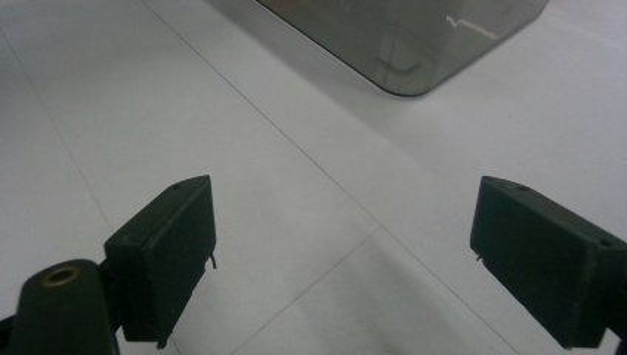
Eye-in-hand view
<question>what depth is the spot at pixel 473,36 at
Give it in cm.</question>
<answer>17.9 centimeters</answer>
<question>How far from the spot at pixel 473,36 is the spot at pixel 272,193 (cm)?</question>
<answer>14.2 centimeters</answer>
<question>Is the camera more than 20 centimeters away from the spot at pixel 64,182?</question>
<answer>No</answer>
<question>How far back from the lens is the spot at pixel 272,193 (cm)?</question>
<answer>15.4 centimeters</answer>
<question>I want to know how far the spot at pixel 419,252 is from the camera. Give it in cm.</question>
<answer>13.8 centimeters</answer>
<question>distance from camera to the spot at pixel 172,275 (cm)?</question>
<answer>7.0 centimeters</answer>
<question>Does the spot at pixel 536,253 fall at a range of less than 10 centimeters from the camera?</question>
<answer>Yes</answer>
